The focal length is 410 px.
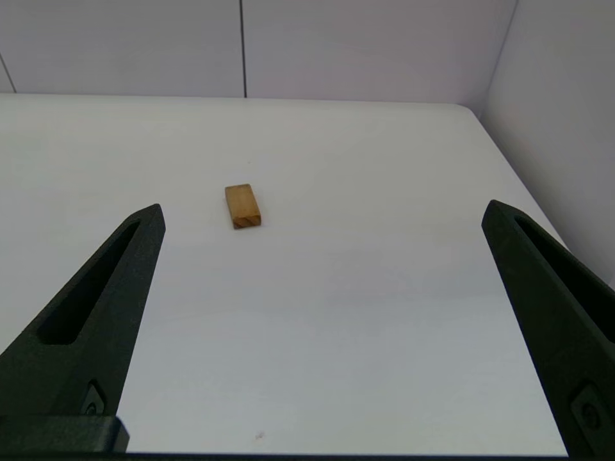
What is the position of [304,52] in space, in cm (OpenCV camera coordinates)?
(-0.5, -26.9, 62.4)

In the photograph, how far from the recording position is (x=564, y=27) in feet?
1.583

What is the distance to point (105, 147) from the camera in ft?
1.755

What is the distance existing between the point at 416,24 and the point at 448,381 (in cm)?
50.8

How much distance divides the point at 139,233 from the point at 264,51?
583 mm

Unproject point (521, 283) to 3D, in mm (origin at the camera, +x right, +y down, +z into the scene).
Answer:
(53, 13, 105)

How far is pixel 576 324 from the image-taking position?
84 millimetres

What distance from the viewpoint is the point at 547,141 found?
1.674 feet

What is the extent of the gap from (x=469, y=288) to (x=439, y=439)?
14.3 cm

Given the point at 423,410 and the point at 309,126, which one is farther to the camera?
the point at 309,126

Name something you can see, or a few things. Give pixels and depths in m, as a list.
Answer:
- thin rectangular plank (243, 205): 0.423 m

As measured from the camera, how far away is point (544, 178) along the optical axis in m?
0.514

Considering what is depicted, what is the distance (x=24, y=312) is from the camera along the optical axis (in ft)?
1.060

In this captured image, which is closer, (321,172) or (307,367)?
(307,367)

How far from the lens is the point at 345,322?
0.332m

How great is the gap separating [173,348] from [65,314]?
0.241 m

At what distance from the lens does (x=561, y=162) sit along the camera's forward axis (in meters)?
0.484

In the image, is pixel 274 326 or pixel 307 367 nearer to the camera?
pixel 307 367
